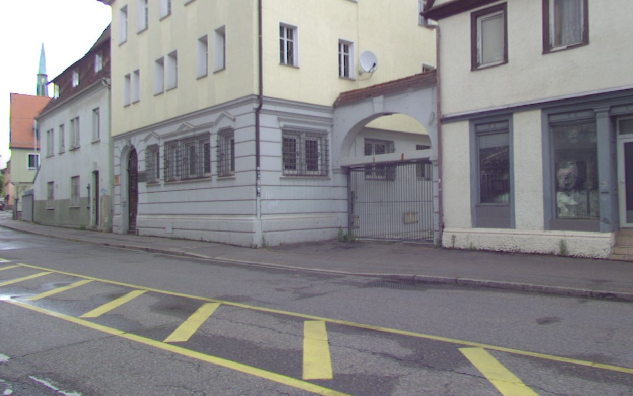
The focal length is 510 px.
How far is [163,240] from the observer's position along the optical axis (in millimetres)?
20069

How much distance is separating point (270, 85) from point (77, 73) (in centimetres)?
2025

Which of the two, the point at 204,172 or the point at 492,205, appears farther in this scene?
the point at 204,172

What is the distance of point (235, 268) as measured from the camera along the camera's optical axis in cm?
1239

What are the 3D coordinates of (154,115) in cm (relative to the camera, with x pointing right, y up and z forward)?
(-653, 326, 2088)

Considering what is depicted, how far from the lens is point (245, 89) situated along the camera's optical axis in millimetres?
15834

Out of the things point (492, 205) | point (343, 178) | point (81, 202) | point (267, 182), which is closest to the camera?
point (492, 205)

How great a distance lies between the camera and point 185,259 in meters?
14.9

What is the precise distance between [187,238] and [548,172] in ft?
40.7

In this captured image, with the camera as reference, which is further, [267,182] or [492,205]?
[267,182]

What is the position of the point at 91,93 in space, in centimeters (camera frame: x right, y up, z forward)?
(-1148, 524, 2656)

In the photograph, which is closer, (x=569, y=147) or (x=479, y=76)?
(x=569, y=147)

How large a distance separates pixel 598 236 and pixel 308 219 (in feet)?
28.8

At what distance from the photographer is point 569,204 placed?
38.3 ft

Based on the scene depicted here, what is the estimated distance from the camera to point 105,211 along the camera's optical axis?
83.1 feet

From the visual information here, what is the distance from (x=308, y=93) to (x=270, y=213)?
161 inches

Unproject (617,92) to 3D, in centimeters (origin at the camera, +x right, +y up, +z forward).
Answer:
(657, 225, 1064)

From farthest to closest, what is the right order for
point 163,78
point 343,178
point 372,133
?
point 163,78
point 372,133
point 343,178

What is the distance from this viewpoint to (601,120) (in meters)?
10.9

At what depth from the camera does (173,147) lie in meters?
20.0

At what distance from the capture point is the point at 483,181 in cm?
1334

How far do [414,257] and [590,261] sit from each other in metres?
4.14

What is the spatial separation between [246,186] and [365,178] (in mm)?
4819
